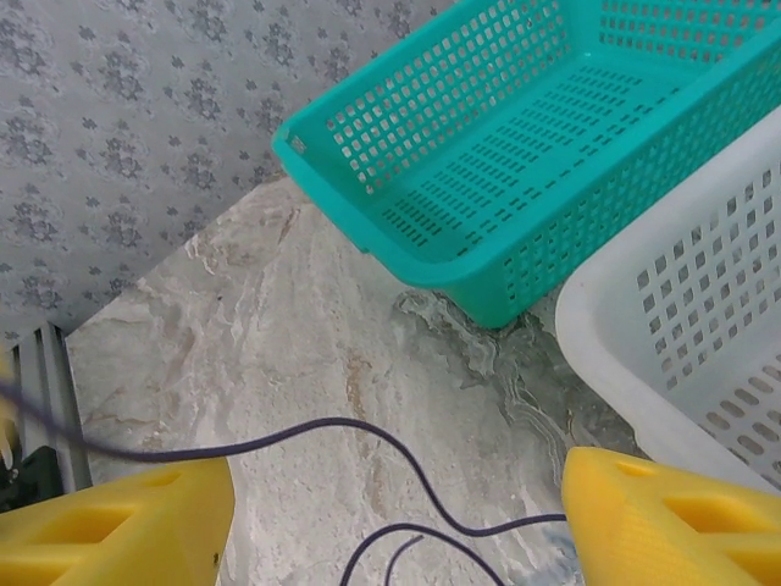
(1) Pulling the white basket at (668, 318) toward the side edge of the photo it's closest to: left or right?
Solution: Right
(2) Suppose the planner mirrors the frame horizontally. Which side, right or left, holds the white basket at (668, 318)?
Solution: Left
